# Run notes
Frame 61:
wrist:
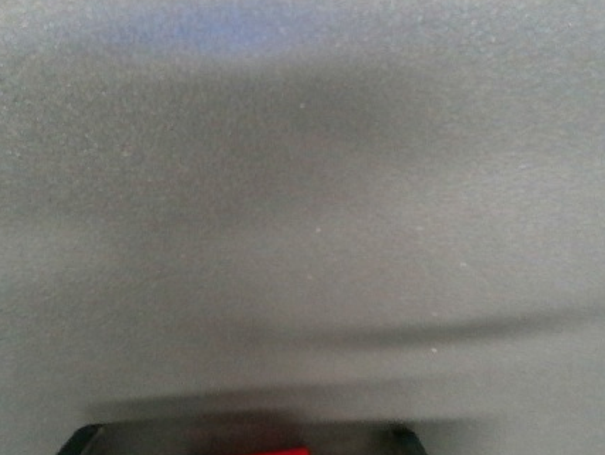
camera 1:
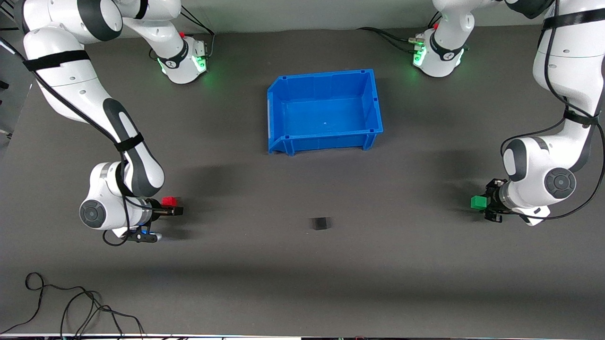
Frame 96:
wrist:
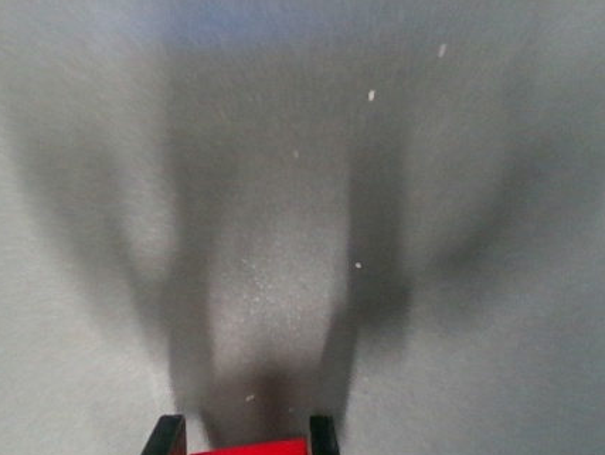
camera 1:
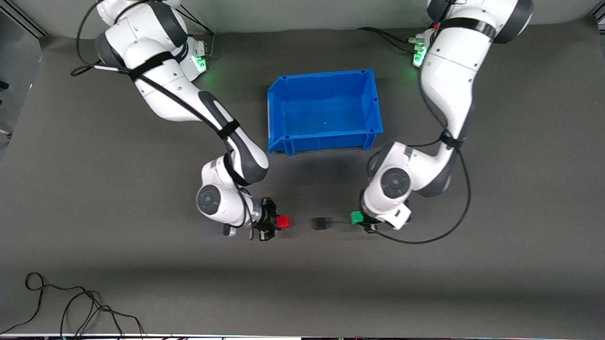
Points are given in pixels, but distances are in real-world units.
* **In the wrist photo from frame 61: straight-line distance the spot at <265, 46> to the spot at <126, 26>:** 27 mm.
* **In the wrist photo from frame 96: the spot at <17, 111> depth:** 123 mm.
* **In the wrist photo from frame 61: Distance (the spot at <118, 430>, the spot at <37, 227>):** 58 mm.
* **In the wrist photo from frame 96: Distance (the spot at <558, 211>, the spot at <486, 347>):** 44 mm.
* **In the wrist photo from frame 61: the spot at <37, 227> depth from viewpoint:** 119 mm.
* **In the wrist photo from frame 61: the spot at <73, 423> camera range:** 137 mm.
